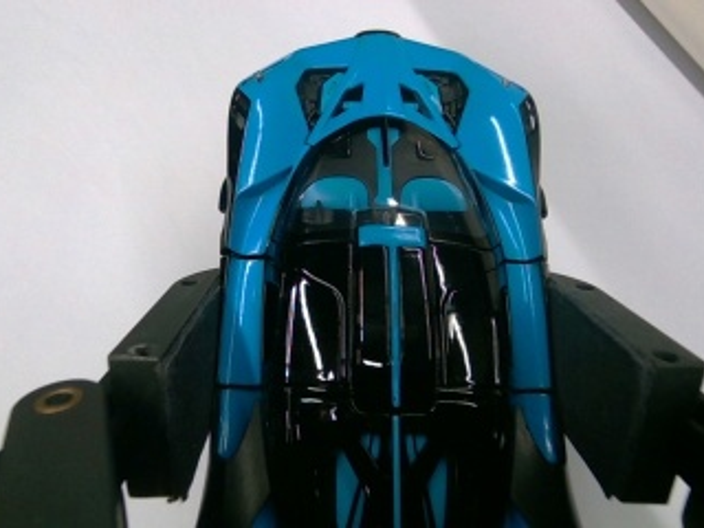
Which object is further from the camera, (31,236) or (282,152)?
(31,236)

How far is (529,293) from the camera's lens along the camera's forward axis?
82mm

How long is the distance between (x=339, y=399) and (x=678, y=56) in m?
0.218

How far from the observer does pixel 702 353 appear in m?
0.158

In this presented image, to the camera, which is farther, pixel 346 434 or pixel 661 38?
pixel 661 38

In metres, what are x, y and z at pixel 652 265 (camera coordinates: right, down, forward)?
(0.104, 0.000, 0.169)

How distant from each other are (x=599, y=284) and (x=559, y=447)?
0.106m

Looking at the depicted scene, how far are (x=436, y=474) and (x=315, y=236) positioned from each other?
0.042 meters

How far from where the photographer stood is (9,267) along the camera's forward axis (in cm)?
16.1

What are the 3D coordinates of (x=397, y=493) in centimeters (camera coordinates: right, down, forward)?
(0.7, 3.5, 7.2)

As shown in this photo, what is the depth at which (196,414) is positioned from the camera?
7.2 cm

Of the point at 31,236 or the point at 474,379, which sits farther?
the point at 31,236

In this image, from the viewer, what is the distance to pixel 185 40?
0.202 meters

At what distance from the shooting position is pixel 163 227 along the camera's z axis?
0.555 feet

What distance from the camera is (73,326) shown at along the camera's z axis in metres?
0.155

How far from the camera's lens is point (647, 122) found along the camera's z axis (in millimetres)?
192

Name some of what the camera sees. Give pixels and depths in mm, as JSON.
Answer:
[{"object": "car", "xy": [383, 254], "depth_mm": 79}]

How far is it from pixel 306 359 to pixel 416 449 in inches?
0.86
